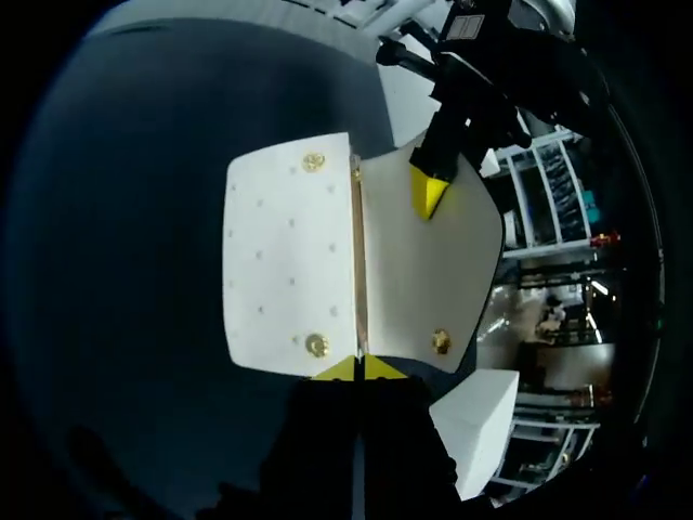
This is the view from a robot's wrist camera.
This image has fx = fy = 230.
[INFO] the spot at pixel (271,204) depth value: 186 millimetres
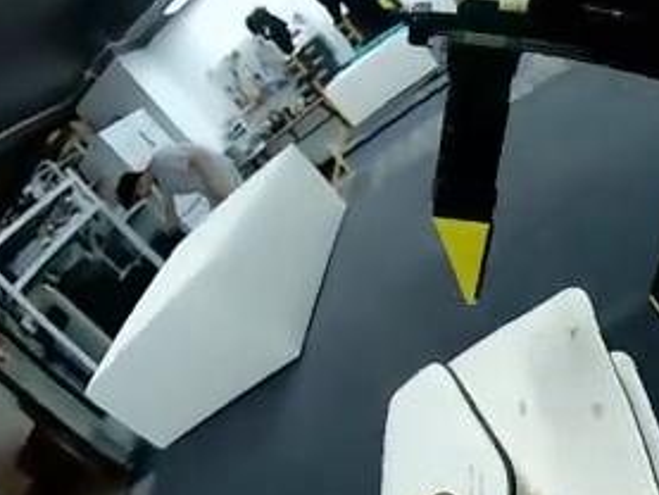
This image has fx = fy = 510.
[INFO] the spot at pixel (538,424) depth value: 183 millimetres
